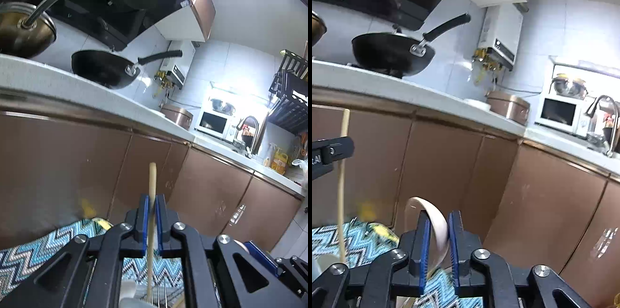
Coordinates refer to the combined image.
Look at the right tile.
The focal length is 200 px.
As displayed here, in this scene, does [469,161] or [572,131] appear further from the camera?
[572,131]

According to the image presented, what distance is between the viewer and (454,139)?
22.60 inches

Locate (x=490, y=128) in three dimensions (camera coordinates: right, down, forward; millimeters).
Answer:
(88, -91, 699)

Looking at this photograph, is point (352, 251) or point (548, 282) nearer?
point (548, 282)

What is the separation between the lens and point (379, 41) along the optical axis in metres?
0.499

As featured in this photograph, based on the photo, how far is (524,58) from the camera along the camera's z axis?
1487 mm

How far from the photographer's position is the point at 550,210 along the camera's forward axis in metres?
0.797

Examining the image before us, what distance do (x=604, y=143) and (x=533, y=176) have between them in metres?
0.546

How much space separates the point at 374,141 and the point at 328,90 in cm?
15.3

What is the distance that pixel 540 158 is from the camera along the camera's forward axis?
85.0 cm

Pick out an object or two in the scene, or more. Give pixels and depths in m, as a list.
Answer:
- pale spoon [436,219]: 0.107 m
- zigzag-patterned cloth [369,245]: 0.336 m

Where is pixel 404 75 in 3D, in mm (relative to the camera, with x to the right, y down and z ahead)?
(-224, -300, 667)

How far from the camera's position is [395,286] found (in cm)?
5.4

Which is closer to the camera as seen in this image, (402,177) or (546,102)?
(402,177)

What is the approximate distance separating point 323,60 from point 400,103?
615 millimetres

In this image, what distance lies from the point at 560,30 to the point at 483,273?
6.004 feet

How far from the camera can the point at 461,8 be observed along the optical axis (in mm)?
1086

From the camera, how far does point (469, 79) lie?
133.8 cm
